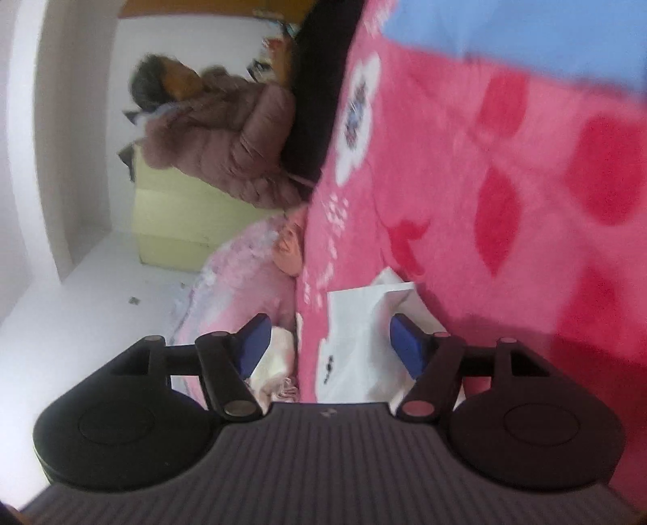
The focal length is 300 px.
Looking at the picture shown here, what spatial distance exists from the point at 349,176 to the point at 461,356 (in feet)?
1.338

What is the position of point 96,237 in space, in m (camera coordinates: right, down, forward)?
(-2.339, -0.130, 2.381)

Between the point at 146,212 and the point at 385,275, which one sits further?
the point at 146,212

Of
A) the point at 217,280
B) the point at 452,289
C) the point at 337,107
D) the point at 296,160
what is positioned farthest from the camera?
the point at 217,280

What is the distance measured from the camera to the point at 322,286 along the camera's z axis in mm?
532

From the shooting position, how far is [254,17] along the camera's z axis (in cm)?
146.6

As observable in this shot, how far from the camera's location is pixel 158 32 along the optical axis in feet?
5.179

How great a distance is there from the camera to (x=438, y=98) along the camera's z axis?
215 mm

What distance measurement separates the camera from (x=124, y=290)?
2022mm

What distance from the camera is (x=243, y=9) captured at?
1403 mm

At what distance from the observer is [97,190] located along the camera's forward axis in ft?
7.415

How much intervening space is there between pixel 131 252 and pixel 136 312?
2.540 feet

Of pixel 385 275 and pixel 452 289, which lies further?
pixel 385 275

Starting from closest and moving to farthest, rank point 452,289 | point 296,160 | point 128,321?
point 452,289
point 296,160
point 128,321

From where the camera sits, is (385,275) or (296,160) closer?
(385,275)

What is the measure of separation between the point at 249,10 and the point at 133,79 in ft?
4.052

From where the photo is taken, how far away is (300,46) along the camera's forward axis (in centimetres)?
62.5

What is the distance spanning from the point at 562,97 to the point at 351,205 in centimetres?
34.0

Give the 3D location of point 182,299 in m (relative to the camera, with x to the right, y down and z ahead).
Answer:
(-0.687, 0.228, 1.285)

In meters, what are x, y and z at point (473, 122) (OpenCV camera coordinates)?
(0.095, -0.085, 0.172)

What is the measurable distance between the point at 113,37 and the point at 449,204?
2.805m

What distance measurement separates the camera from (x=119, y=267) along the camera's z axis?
219.9cm

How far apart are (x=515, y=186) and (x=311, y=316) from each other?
0.501 m
